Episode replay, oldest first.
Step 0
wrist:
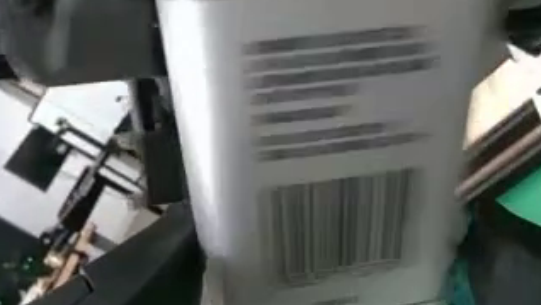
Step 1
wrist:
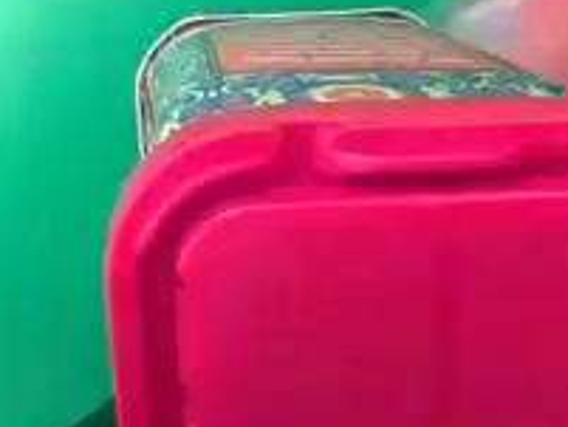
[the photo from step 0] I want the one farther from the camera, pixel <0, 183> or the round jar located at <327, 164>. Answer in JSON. {"result": "pixel <0, 183>"}
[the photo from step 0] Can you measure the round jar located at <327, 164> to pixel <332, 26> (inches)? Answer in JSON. {"result_in": 0.8}
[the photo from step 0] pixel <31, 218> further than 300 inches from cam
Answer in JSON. {"result": false}
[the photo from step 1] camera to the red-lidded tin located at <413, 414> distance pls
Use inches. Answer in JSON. {"result_in": 2.7}
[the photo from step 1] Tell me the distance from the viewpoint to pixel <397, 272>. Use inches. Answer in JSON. {"result_in": 2.6}
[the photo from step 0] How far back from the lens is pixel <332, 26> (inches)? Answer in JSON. {"result_in": 2.8}
